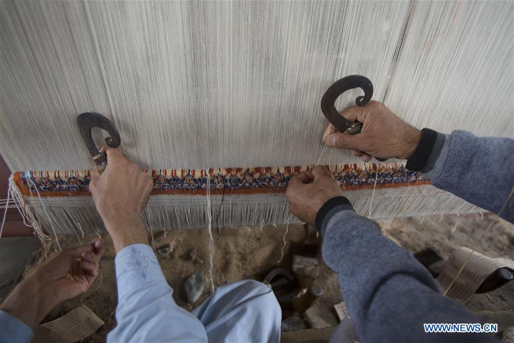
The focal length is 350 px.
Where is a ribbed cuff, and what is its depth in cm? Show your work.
Location: (422, 150)
Endpoints: (412, 170), (433, 130)
Size in pixels = √((433 − 412)² + (170 − 130)²) = 45 px
Physical size ≈ 8.1 cm
Distance = focal length × physical size / size in pixels = 350 × 8.1 / 45 = 63.0 cm
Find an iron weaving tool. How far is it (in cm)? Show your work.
Location: (337, 93)
Endpoints: (339, 131), (352, 75)
Size in pixels = √((352 − 339)² + (131 − 75)²) = 57 px
Physical size ≈ 10.2 cm
Distance = focal length × physical size / size in pixels = 350 × 10.2 / 57 = 62.6 cm
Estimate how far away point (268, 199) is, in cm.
83.5
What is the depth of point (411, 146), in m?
0.648
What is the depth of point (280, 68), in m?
0.606
